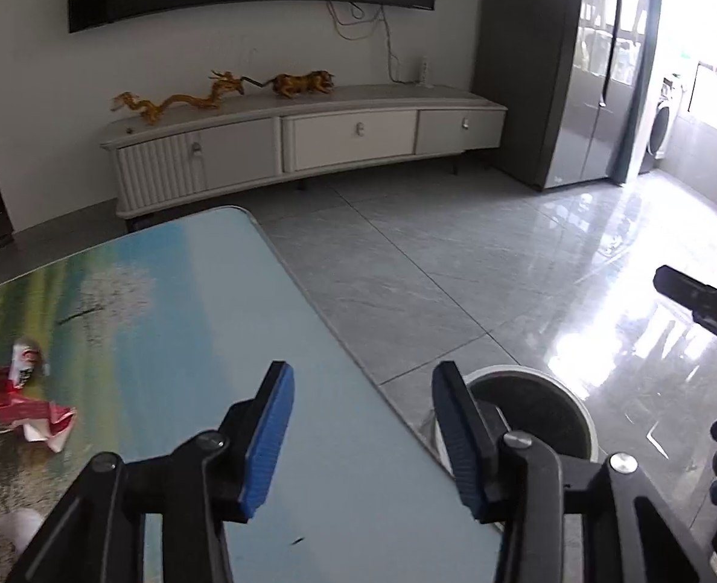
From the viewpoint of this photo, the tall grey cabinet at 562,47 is 125.1 cm away.
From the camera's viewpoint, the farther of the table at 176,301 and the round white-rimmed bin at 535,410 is the round white-rimmed bin.
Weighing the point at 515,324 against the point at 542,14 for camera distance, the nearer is the point at 515,324.
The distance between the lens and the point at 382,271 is 115.4 cm.
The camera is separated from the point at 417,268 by 117.8 cm.
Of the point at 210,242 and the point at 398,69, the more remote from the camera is the point at 398,69.
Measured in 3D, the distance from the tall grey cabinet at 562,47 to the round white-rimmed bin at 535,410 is 163.7 cm.
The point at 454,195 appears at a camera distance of 160.5 cm.
